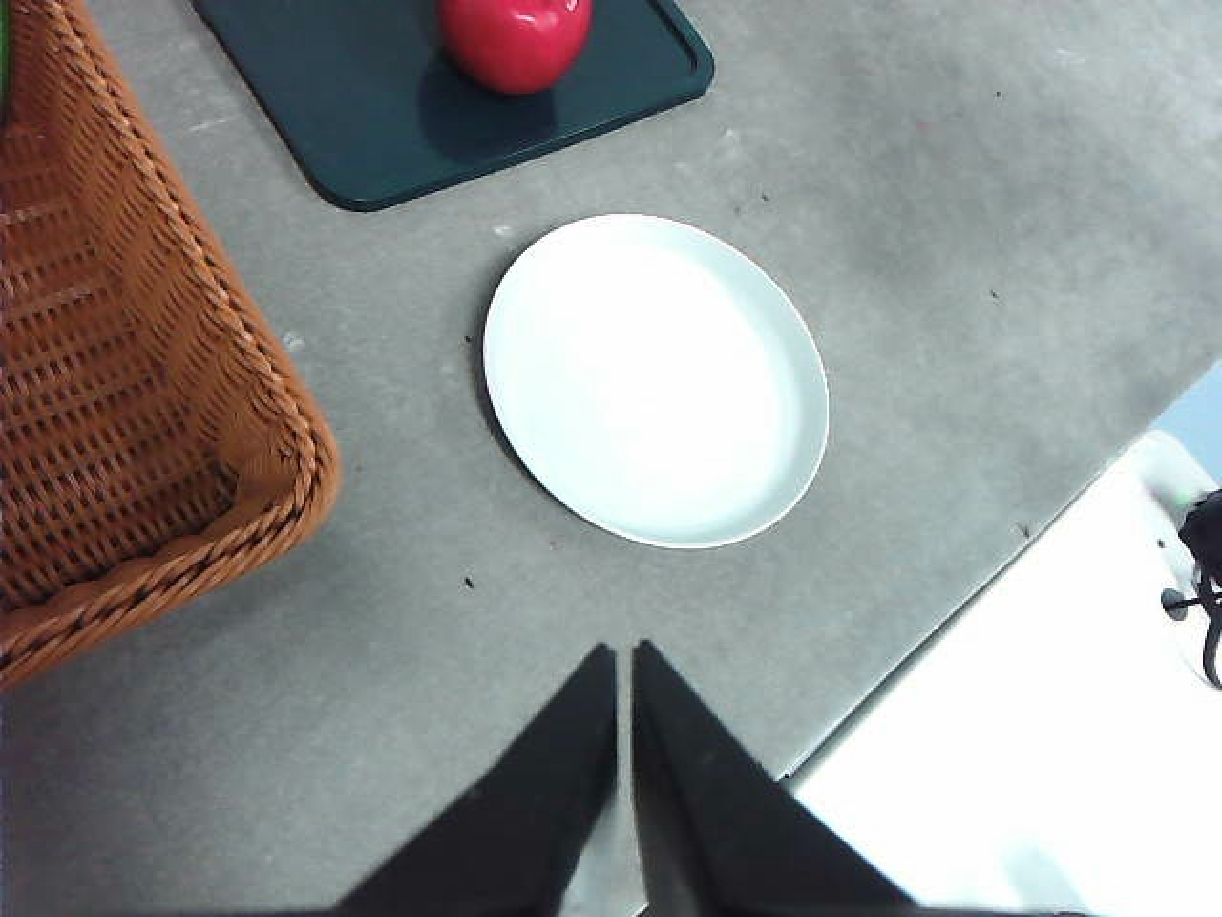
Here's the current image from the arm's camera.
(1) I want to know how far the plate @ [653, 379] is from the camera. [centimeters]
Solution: approx. 45.5 cm
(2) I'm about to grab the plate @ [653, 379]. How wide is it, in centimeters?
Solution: approx. 19.0 cm
